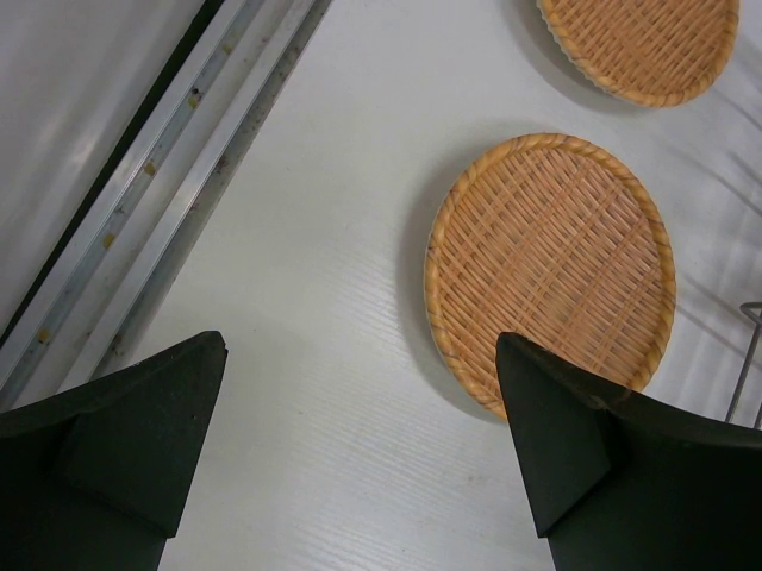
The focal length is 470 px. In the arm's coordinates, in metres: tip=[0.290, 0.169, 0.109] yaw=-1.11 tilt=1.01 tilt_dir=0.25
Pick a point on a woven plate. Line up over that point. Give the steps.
Woven plate: at (549, 243)
Spot straight below the gripper: (315, 339)
Gap right in the picture ≈ 0.140 m
Gap up in the picture ≈ 0.057 m
Picture right, in the arm's axes = (cos(yaw), sin(yaw)) = (cos(-1.11), sin(-1.11)) = (0.445, -0.896)
Picture up, in the arm's axes = (-sin(yaw), cos(yaw)) = (0.896, 0.445)
Move = gap right × picture right + gap up × picture up = 0.140 × (0.445, -0.896) + 0.057 × (0.896, 0.445) = (0.113, -0.100) m
New position = tip + move = (0.290, 0.169) + (0.113, -0.100) = (0.403, 0.069) m
Length of the move = √(0.113² + (-0.100)²) = 0.151 m
Lined up before the move (within 0.02 m)? 0.151 ≥ 0.02, so no
